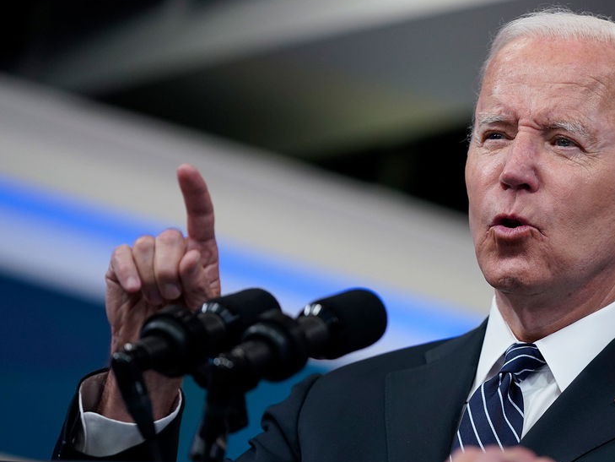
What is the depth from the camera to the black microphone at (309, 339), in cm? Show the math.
Opposite edges: (209, 374), (385, 305)
True span across the view ≈ 13.5 cm
Span in the image = √((385 − 209)² + (374 − 305)²) = 189 px
Focal length ≈ 5070 px
Distance from the camera = focal length × true span ÷ span in the image = 5070 × 13.5 ÷ 189 = 362.1 cm
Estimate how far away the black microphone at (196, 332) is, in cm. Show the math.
Opposite edges: (116, 371), (247, 288)
True span across the view ≈ 11.1 cm
Span in the image = √((247 − 116)² + (371 − 288)²) = 155 px
Distance from the camera = focal length × true span ÷ span in the image = 5070 × 11.1 ÷ 155 = 363.1 cm
